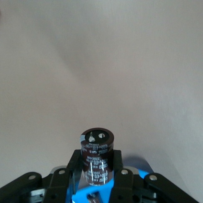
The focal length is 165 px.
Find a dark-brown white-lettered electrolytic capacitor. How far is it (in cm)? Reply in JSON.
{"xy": [97, 146], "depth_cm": 13.2}
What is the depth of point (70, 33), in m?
0.276
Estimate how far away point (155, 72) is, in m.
0.281
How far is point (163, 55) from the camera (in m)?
0.269
